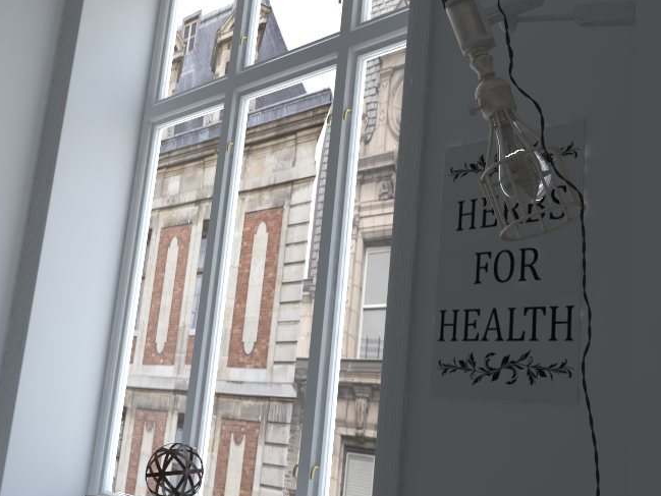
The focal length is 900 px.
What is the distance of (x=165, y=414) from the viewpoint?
2958 mm

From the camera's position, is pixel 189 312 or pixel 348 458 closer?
pixel 348 458

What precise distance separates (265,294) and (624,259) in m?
1.45

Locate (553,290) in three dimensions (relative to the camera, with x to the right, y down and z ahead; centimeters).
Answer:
(36, 7, 146)

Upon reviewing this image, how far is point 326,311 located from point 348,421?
0.95ft

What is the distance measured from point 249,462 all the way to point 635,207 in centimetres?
175

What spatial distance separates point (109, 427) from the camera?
318cm

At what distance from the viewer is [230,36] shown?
310 centimetres

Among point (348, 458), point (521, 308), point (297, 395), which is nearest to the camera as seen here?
point (521, 308)

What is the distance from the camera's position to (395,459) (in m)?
1.65

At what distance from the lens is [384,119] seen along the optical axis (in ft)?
7.87

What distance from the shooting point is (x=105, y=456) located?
316 centimetres

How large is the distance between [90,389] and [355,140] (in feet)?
4.59

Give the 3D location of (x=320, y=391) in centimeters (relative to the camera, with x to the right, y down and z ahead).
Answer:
(-3, 37, 235)

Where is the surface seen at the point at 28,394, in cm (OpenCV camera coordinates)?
(-100, 48, 306)

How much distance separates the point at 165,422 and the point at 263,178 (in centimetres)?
85

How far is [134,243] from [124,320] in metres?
0.28

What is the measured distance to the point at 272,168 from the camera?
2.76 m

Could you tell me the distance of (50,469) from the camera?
10.1ft

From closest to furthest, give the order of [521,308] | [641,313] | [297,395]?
[641,313], [521,308], [297,395]

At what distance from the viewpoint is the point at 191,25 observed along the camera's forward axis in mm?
3332

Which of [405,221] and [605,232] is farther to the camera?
[405,221]

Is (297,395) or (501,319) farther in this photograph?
(297,395)
